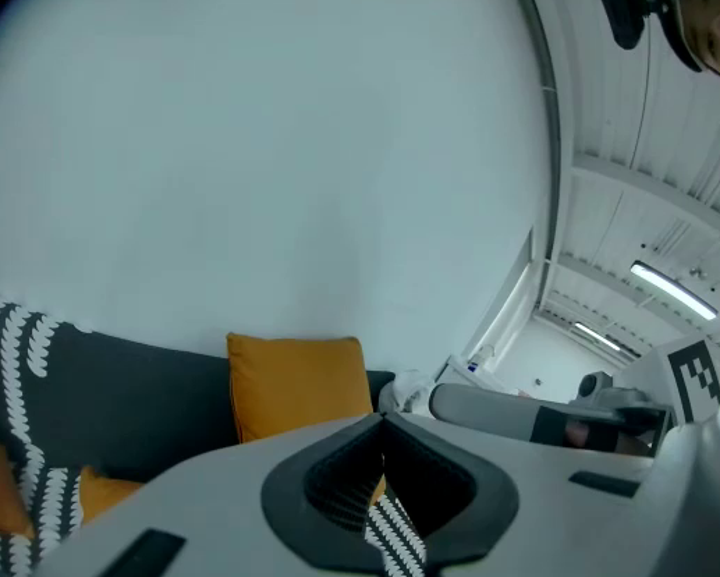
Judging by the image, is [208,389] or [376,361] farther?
[376,361]

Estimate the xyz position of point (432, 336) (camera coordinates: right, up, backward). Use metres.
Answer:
(0.387, -0.257, -1.067)

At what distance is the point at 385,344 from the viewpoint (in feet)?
2.698

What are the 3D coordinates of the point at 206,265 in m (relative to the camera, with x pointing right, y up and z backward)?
(-0.294, 0.048, -0.364)

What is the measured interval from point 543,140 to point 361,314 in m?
1.841

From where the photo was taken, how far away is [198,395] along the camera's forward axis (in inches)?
13.99

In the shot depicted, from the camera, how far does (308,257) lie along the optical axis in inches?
19.30

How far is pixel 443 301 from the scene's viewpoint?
0.982 metres

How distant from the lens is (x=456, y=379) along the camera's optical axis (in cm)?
130.2

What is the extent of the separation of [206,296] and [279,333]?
0.197m

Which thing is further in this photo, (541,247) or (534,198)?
(541,247)

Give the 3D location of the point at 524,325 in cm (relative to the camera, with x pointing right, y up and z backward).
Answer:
(417.0, -88.9, -439.1)

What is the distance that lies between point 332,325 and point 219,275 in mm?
332

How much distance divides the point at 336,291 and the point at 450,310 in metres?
0.749

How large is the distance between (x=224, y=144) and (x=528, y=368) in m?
6.194

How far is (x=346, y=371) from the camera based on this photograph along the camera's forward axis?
0.529 meters

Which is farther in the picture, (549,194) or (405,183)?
(549,194)

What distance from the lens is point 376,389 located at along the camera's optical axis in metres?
0.801

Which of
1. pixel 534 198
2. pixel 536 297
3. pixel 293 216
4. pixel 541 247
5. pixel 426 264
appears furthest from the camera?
pixel 536 297

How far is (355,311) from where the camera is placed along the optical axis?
2.135 feet

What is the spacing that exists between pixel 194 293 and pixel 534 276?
3.811 meters

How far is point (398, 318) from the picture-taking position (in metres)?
0.805

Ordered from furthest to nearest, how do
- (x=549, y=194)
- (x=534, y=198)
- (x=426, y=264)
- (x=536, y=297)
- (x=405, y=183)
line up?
1. (x=536, y=297)
2. (x=549, y=194)
3. (x=534, y=198)
4. (x=426, y=264)
5. (x=405, y=183)
